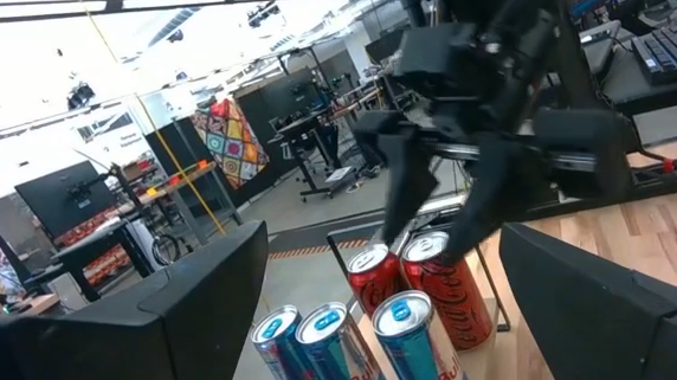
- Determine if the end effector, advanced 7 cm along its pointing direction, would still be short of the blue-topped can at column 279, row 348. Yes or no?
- yes
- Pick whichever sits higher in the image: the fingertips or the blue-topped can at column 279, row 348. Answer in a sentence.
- The fingertips are higher in the image.
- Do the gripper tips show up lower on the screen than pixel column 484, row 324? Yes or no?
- No.
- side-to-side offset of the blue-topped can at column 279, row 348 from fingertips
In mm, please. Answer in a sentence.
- To line the gripper up with the blue-topped can at column 279, row 348, it needs to move 77 mm to the left.
